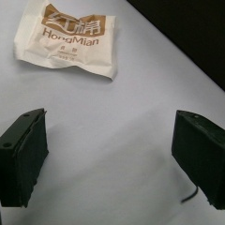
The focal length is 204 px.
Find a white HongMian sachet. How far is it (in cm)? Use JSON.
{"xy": [68, 38], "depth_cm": 13.3}
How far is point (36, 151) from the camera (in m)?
0.079
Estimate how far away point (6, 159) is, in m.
0.061
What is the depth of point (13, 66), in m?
0.126
